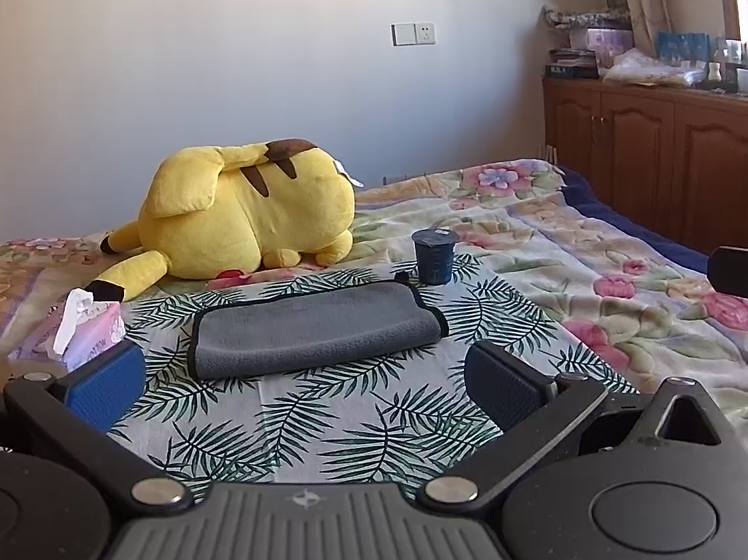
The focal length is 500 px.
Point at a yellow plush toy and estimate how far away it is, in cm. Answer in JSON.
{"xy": [237, 216], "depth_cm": 83.9}
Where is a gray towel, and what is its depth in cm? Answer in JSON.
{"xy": [314, 326], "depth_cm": 60.1}
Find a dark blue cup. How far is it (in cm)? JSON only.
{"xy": [432, 257], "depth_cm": 68.9}
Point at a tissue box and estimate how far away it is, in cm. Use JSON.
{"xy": [89, 336], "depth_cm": 53.4}
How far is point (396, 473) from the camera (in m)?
0.362
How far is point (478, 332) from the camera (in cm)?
56.5
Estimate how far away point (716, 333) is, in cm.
47.8
